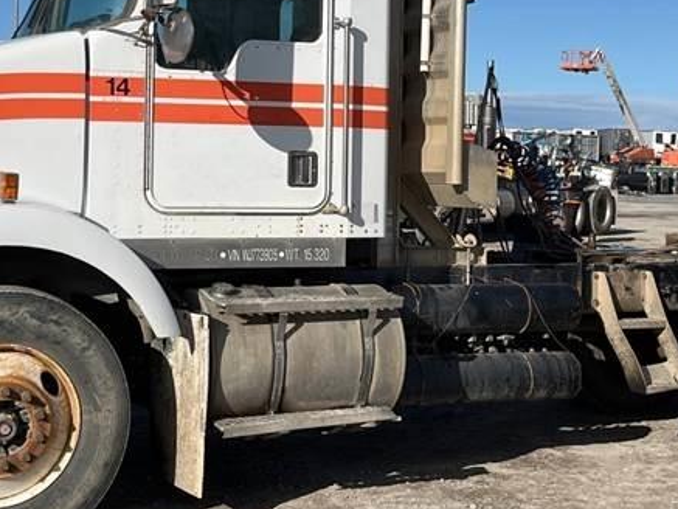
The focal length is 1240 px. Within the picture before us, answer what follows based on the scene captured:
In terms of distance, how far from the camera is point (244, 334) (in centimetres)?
617

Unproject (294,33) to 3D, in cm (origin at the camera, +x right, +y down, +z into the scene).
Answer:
(-24, -116, 645)

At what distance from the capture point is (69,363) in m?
5.86

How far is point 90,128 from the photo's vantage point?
6.09 metres

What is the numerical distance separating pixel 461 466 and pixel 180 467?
6.96 feet

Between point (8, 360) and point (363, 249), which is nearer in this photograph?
point (8, 360)

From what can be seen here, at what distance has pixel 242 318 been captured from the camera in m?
6.17

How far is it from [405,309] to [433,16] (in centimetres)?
167

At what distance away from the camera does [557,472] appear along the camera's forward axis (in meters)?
7.47

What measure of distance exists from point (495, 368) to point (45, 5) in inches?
127

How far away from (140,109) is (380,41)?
1.38 metres

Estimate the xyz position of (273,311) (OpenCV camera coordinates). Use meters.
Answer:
(-0.32, 0.27, 6.18)

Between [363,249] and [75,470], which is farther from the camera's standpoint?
[363,249]

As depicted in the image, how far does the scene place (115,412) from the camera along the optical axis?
593 centimetres

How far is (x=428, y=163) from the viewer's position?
23.2 ft

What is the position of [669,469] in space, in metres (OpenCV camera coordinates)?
(1.98, 1.27, 7.55)

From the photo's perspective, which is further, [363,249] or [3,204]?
[363,249]

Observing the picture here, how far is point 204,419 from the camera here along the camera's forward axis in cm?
601

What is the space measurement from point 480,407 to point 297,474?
8.29 feet

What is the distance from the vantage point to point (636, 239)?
80.0 feet

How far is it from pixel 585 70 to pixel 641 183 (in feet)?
48.3
